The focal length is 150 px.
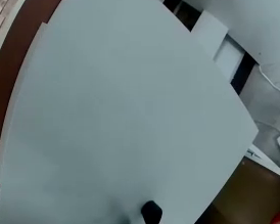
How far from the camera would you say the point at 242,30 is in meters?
0.624

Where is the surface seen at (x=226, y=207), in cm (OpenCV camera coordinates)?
(23.6, 24.8, 32.7)

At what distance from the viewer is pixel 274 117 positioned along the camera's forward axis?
1.680 ft

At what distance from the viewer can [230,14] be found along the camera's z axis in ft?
1.946

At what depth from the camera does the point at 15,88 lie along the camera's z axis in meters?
0.230

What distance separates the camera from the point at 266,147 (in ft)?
1.573

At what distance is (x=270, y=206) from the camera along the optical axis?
10.45 inches

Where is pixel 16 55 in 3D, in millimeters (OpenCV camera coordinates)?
(-189, -97, 207)

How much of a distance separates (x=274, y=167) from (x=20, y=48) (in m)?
0.559

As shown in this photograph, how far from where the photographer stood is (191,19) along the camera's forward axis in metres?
0.800

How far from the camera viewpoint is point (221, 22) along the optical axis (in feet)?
2.204

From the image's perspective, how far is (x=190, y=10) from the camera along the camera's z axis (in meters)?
0.795

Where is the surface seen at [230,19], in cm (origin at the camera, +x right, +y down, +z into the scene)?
(39.8, -43.5, 62.1)
